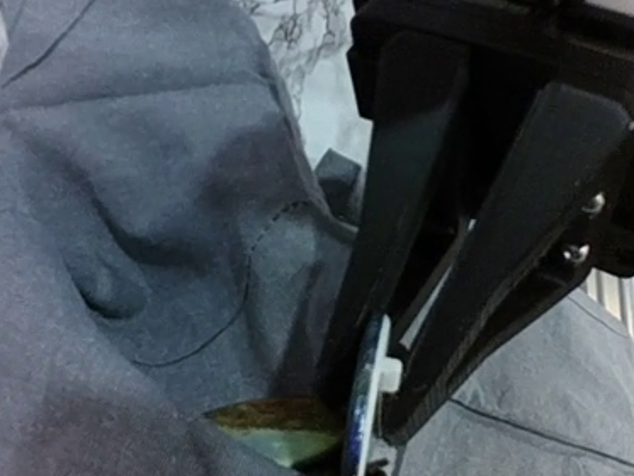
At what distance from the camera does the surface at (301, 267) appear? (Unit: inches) The camera is 8.2 inches from the surface at (301, 267).
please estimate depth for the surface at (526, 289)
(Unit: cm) That's 13.3 centimetres.
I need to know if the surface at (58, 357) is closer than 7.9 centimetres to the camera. no
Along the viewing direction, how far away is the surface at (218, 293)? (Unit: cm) Roughly 19.5 centimetres from the viewpoint.
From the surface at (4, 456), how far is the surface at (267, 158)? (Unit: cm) My estimate is 16.2 centimetres.
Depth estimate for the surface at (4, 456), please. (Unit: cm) Approximately 9.5 centimetres.
